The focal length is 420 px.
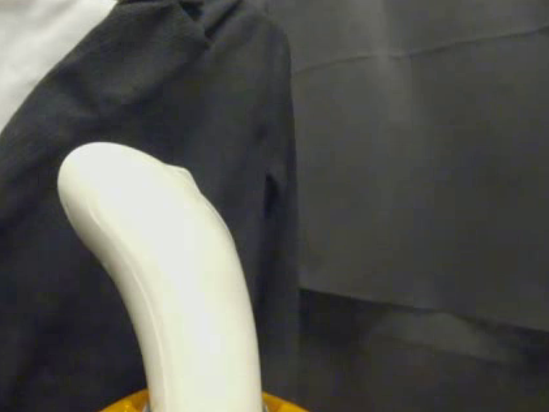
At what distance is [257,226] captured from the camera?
0.822 ft

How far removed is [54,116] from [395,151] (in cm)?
40.8

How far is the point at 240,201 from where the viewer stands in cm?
24.4

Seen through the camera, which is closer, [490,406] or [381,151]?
[490,406]

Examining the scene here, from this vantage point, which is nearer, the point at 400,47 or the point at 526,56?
the point at 526,56

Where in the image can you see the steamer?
[171,337]

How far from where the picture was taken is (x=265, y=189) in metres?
0.26

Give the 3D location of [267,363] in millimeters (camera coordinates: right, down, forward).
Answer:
(-2, 115, 252)

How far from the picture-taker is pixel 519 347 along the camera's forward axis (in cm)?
33.4

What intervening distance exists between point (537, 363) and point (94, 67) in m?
0.44

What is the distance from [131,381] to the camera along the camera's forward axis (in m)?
0.19

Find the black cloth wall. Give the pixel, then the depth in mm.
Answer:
(544, 141), 352 mm

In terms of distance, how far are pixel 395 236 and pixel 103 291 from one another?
0.36 meters

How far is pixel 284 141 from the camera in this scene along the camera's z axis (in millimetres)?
281

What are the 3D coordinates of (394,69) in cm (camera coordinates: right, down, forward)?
(16.6, -20.9, 52.3)

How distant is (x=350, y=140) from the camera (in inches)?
22.12

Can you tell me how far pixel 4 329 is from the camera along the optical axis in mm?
163

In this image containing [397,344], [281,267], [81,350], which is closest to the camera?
[81,350]

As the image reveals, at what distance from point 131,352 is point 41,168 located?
0.12 meters
